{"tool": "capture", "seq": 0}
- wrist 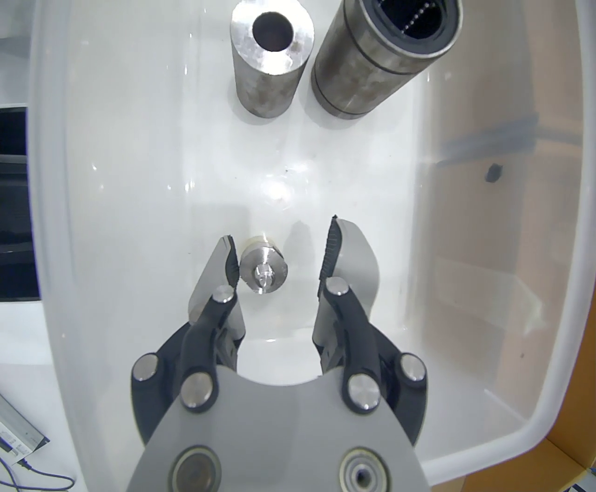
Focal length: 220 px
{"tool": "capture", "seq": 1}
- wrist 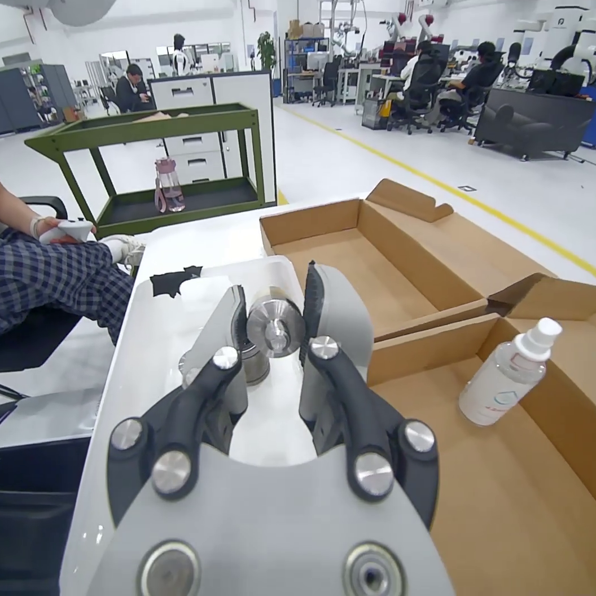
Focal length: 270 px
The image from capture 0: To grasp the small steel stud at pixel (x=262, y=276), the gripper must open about 0.03 m.
